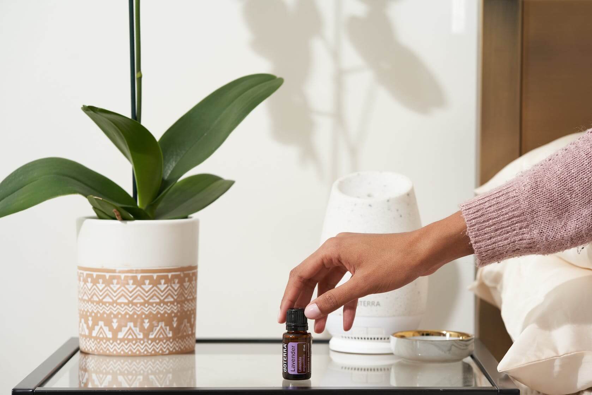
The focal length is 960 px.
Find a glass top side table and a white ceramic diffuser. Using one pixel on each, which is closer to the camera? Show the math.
Glass top side table: pixel (263, 386), depth ≈ 95.4 cm
White ceramic diffuser: pixel (375, 217), depth ≈ 111.6 cm
Comparison: 95.4 < 111.6
Answer: glass top side table
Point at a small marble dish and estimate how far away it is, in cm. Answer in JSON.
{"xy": [432, 345], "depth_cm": 104.6}
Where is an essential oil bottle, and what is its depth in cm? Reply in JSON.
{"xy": [296, 346], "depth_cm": 96.7}
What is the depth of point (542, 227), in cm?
91.3
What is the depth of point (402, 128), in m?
1.362
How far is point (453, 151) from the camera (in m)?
1.367
